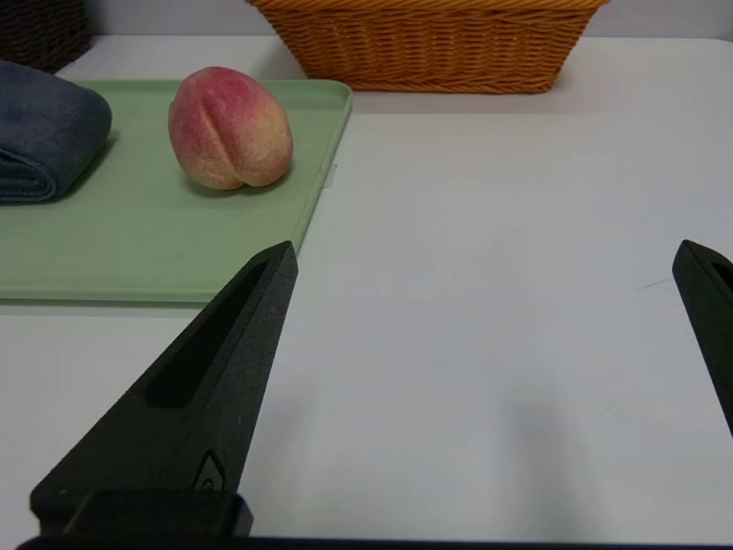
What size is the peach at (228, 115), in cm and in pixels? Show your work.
Actual size ≈ 7.2 cm
Endpoints: (223, 67), (236, 188)
Size in the image = √((236 − 223)² + (188 − 67)²) = 122 px
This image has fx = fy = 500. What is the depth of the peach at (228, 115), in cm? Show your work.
Depth = focal length × actual size / size in the image = 500 × 7.2 / 122 = 29.5 cm
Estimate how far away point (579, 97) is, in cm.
44.6
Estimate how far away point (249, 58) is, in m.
0.516
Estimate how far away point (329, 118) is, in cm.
40.9
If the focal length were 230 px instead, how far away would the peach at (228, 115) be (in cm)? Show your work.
Depth = focal length × actual size / size in the image = 230 × 7.2 / 122 = 13.6 cm
